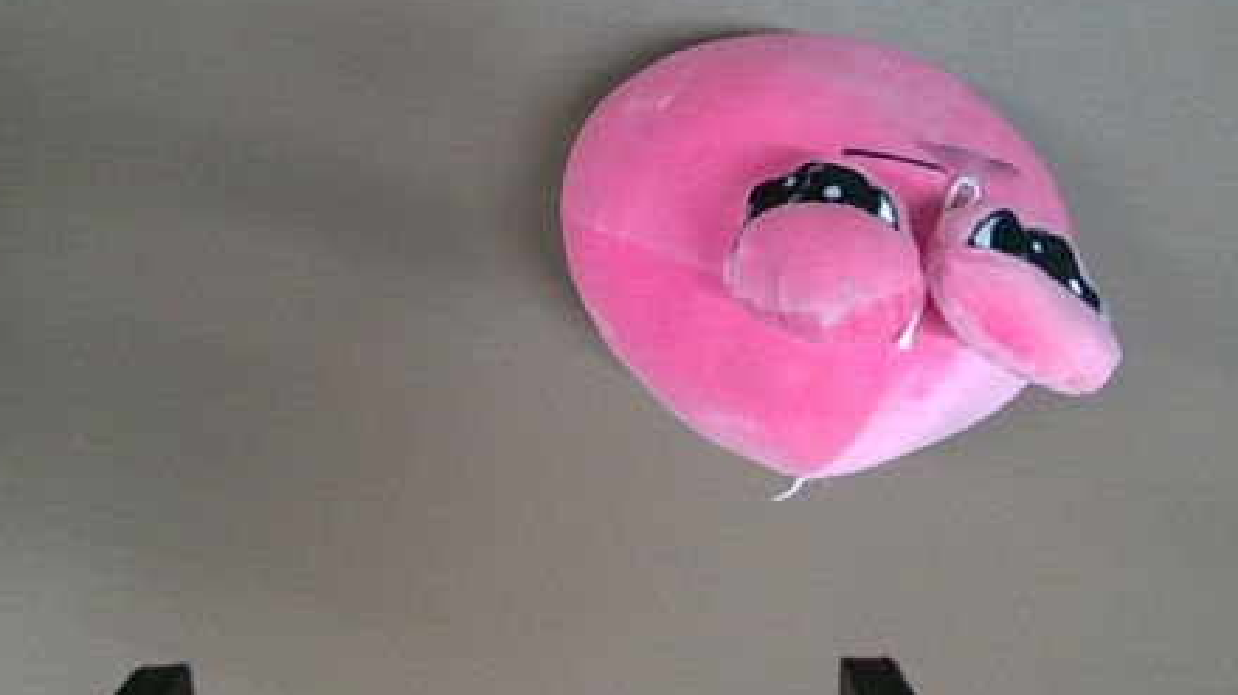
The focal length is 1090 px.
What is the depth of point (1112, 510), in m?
0.504
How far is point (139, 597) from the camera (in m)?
0.536
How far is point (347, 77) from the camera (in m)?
0.463
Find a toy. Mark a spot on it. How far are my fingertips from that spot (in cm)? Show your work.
Where the fingertips would meet: at (520, 676), depth ≈ 16.4 cm
Toy: at (820, 246), depth ≈ 27.9 cm
Forward = object depth − fingertip depth = 27.9 − 16.4 = 11.5 cm
Right of the fingertips ≈ 6.9 cm
Down from the fingertips ≈ -6.8 cm
Distance = √(forward² + right² + down²) = √(11.5² + 6.9² + (-6.8)²) = 15.0 cm
